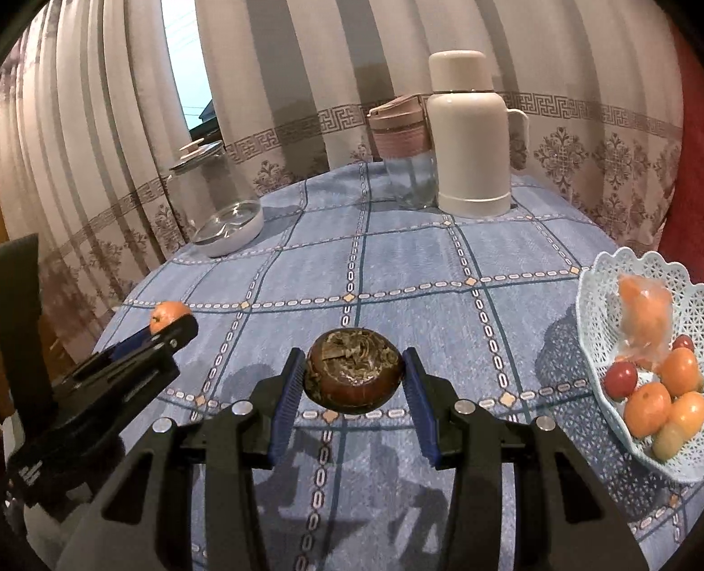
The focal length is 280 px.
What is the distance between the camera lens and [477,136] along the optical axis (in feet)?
0.985

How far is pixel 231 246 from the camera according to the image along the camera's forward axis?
0.458m

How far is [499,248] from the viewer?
0.289 meters

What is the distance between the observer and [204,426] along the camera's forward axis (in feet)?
0.223

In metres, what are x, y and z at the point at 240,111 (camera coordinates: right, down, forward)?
(-0.242, -0.380, 0.483)

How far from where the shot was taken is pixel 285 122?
0.538 meters

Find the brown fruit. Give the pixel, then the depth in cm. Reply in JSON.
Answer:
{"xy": [354, 370], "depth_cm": 10.7}

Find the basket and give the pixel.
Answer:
[593, 342]

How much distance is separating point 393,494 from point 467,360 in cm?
11.2

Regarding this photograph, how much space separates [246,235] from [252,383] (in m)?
0.318

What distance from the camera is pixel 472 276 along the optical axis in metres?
0.264

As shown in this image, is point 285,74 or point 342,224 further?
point 285,74

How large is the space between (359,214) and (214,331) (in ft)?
0.939

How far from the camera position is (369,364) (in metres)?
0.109

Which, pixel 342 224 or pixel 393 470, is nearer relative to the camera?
pixel 393 470

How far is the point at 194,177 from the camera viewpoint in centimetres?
39.3

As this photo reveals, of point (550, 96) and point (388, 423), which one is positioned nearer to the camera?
point (388, 423)

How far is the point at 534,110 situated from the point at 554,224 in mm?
335

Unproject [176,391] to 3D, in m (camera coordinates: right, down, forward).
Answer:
(-0.179, 0.108, 0.226)
